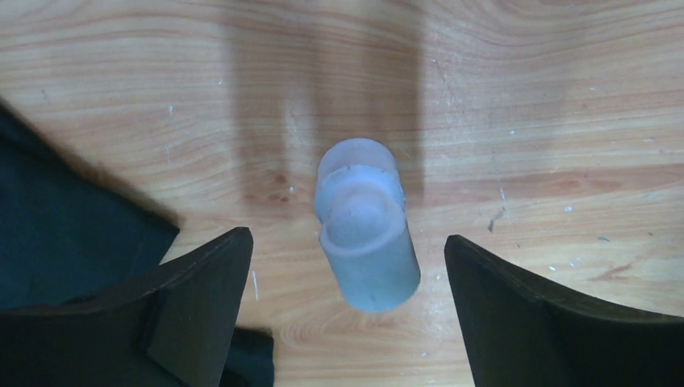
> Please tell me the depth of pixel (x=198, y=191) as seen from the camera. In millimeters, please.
~170 millimeters
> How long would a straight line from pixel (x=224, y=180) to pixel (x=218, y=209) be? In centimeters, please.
~1.7 centimeters
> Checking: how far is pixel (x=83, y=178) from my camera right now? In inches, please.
~6.2 inches
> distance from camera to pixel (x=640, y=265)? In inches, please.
~7.7 inches
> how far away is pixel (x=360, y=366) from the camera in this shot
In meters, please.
~0.241 meters
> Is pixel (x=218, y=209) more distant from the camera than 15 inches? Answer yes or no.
No
